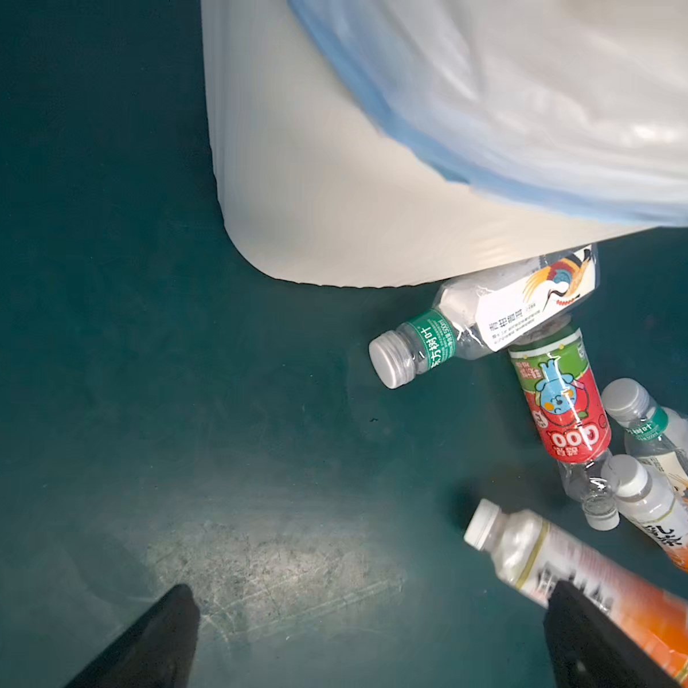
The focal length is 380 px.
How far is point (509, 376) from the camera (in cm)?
38.2
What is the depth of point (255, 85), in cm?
10.6
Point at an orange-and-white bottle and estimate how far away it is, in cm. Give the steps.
Location: (647, 500)
Endpoints: (646, 532), (678, 498)
Size in the image = sqrt((678 - 646)^2 + (532 - 498)^2) = 47 px
Actual size ≈ 4.8 cm
Distance = focal length * actual size / size in the image = 380 * 4.8 / 47 = 38.8 cm
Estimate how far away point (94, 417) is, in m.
0.244
